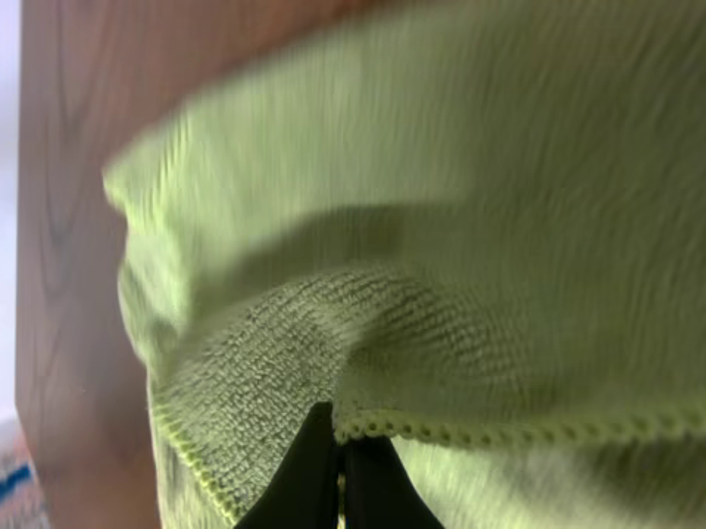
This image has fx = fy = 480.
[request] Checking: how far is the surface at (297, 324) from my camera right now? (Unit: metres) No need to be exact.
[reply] Somewhere near 0.13 m.
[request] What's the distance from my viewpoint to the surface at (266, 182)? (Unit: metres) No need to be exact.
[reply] 0.15 m or so.
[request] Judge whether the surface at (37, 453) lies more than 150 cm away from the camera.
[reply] no
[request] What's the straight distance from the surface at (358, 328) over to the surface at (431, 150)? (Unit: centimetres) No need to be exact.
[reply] Roughly 5 cm.
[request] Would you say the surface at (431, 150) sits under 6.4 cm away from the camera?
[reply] no
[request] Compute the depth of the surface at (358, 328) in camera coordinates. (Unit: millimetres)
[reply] Maybe 121 mm.
